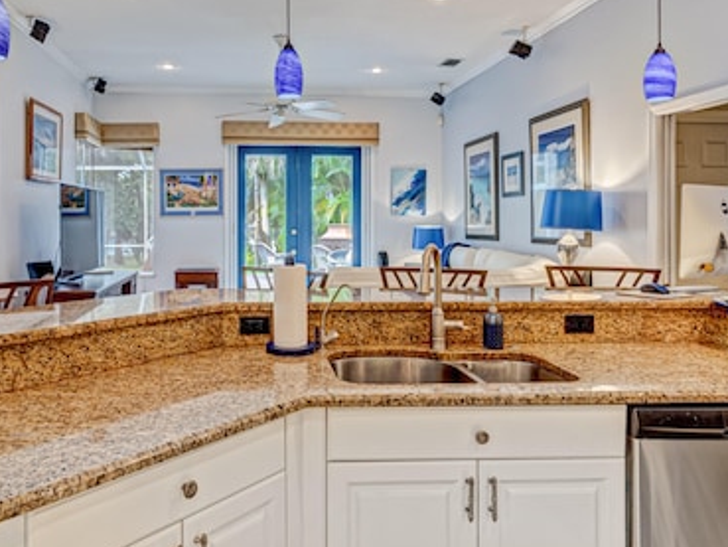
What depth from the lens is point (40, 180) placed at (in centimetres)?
477

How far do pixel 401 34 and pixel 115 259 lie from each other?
4.16 m

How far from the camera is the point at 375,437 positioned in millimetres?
1699

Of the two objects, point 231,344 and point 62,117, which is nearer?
point 231,344

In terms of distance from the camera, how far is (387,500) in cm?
172

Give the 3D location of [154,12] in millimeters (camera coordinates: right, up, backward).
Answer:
(-1580, 1967, -4237)

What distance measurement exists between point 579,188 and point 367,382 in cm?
302

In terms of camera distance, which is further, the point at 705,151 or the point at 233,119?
the point at 233,119

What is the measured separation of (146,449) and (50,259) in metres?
4.67

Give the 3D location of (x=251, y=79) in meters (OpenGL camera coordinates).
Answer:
(-1.29, 2.20, -6.58)

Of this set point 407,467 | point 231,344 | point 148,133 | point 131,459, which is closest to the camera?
point 131,459

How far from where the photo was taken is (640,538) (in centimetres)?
182

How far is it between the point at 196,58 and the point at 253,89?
1460 mm

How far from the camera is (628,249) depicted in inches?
165

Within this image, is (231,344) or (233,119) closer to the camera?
(231,344)

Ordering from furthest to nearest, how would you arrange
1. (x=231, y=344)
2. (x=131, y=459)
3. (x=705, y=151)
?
(x=705, y=151) > (x=231, y=344) > (x=131, y=459)

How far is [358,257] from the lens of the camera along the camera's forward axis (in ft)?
24.8

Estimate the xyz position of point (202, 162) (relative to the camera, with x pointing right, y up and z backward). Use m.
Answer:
(-1.93, 1.31, -6.88)

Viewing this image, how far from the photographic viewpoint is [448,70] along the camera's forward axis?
6419 millimetres

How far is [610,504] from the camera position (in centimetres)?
183

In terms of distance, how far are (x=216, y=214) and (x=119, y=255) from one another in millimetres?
1253

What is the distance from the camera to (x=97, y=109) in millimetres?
6560

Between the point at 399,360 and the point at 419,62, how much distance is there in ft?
14.9
